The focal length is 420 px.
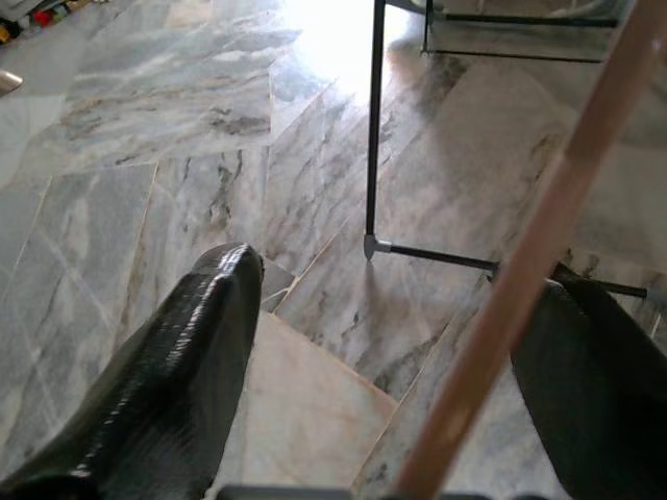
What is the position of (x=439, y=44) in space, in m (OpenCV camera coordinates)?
(0.292, -0.554, 1.162)

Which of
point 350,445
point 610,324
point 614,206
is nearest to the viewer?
point 610,324

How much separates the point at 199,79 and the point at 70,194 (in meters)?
0.475

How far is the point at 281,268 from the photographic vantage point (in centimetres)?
90.5

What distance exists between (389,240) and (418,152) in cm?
24.3

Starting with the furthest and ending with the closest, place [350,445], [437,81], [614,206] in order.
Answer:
[437,81]
[614,206]
[350,445]

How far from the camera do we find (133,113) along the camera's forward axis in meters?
1.207

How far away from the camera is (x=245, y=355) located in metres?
0.083

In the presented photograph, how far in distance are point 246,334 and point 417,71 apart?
1177 millimetres

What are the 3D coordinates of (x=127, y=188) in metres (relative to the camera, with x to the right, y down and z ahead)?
(-0.515, -0.148, 1.072)

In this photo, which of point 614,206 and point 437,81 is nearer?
point 614,206

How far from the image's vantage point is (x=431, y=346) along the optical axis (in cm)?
78.5

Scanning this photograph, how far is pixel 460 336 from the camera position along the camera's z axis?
0.789 m

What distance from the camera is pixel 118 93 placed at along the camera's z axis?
1.258 meters

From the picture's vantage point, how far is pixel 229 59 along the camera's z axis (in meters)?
1.262

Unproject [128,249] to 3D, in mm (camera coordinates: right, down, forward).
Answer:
(-469, 6, 982)

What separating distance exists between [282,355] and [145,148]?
69.5 cm

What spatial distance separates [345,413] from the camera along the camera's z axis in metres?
0.752

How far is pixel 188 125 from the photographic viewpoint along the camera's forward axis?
1151 millimetres

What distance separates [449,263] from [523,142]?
376 mm

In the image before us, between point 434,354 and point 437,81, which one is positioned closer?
point 434,354

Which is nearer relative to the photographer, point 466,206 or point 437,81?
point 466,206

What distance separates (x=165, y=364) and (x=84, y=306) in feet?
3.337
